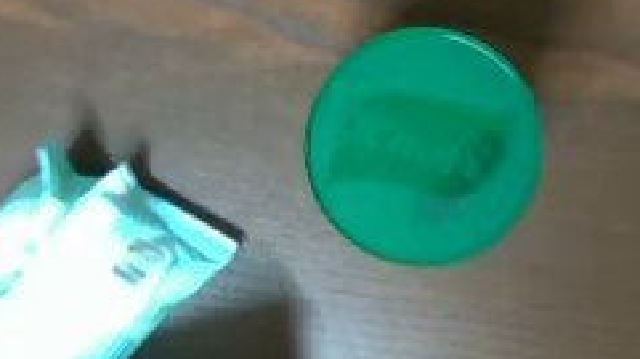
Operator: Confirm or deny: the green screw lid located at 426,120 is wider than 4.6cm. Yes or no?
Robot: Yes.
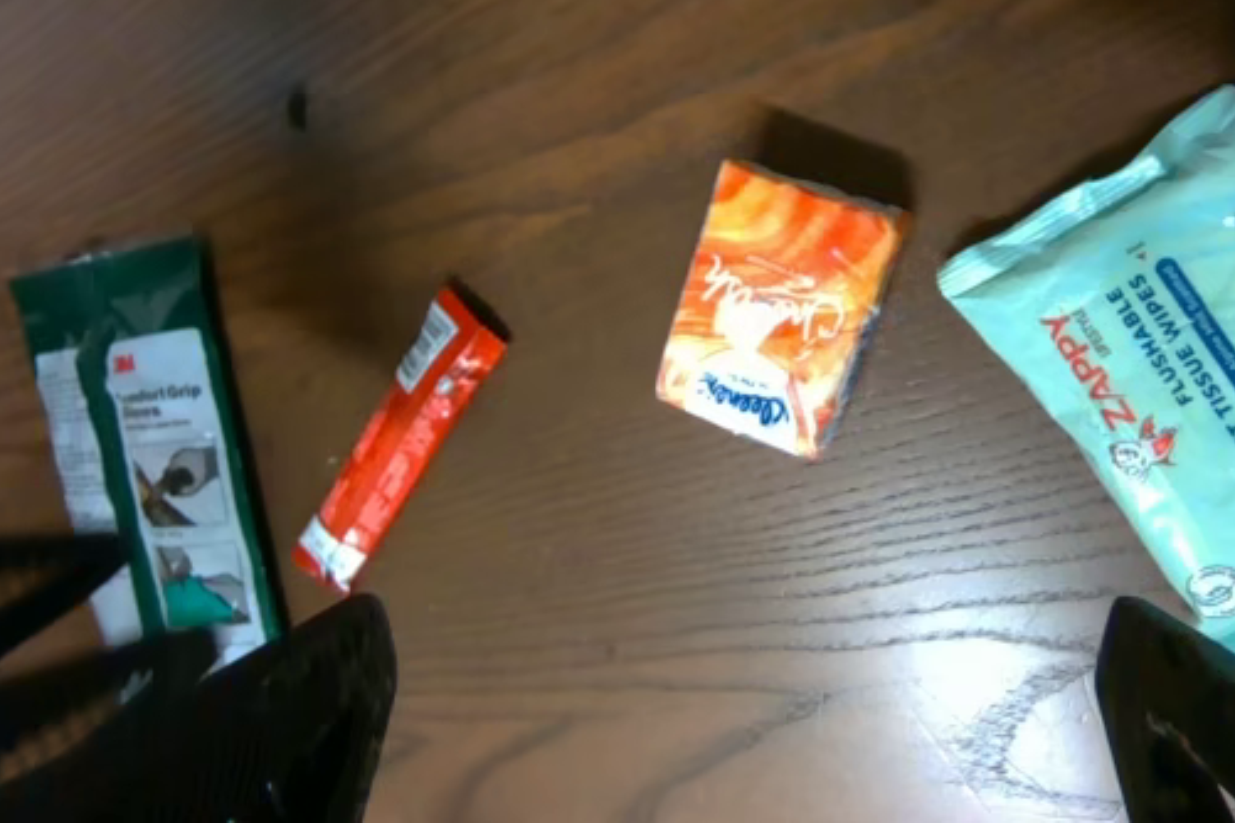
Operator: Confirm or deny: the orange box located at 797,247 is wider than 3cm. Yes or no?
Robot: Yes.
